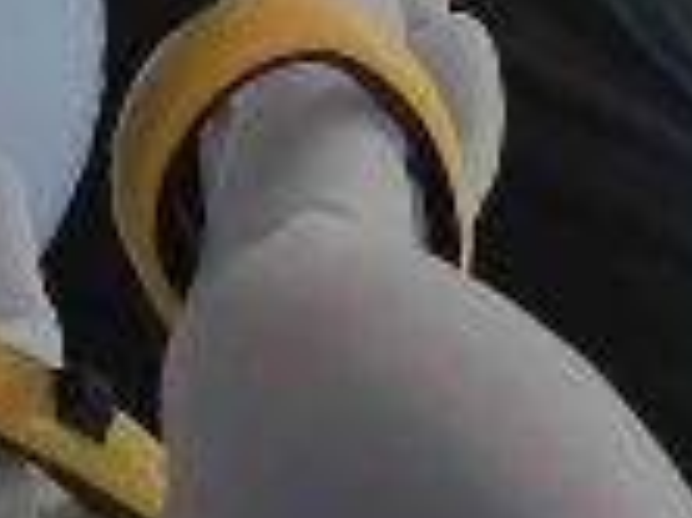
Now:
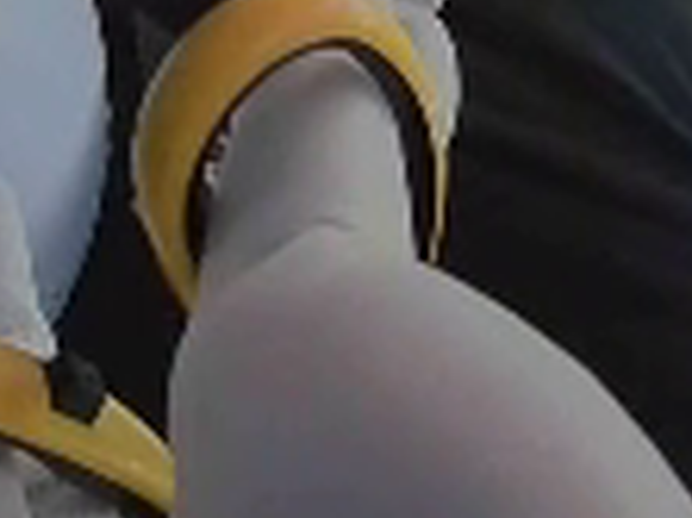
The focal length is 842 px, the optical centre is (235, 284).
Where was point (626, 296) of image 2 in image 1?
[593, 218]
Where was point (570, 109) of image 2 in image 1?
[549, 22]
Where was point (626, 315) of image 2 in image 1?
[592, 237]
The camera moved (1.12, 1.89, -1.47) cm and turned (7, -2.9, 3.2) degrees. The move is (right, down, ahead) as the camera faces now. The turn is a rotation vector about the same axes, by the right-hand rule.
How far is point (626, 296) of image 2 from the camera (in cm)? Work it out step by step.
In image 1: (593, 218)
Lens distortion: too large to triangulate
Estimated depth ≈ 118.8 cm
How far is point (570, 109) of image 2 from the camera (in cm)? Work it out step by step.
In image 1: (549, 22)
Lens distortion: too large to triangulate
Estimated depth ≈ 135.7 cm
